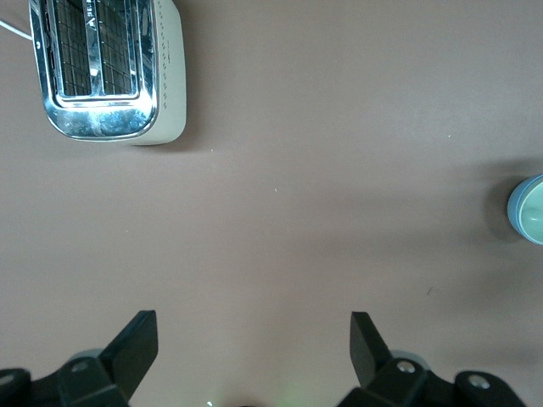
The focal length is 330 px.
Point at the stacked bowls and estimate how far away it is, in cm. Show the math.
Pixel: (530, 208)
Endpoints: (524, 181), (524, 237)
Span in pixels = 237 - 181 = 56 px
Physical span: about 10.4 cm
Distance = focal length * physical span / span in pixels = 330 * 10.4 / 56 = 61.3 cm
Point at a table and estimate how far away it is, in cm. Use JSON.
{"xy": [252, 327], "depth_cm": 66.3}
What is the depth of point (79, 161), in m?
0.607
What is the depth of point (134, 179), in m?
0.614
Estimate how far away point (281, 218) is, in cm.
63.1
